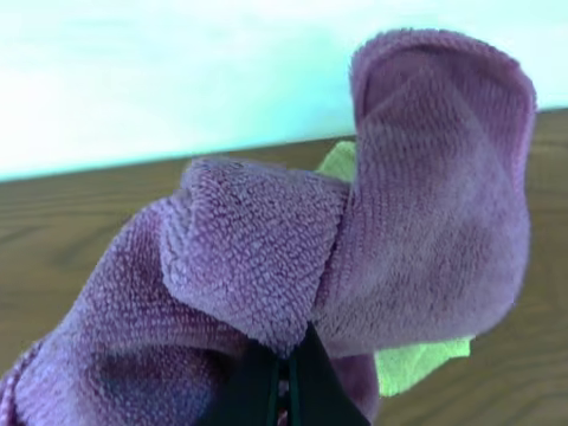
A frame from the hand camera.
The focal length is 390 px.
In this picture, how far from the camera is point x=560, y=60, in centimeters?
43.2 centimeters
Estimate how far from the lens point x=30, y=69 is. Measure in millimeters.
356 millimeters
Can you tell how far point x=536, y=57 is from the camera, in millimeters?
422 millimeters
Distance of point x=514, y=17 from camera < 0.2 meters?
no
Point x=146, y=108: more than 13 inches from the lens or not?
yes
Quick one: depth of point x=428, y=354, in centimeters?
31.9 centimeters
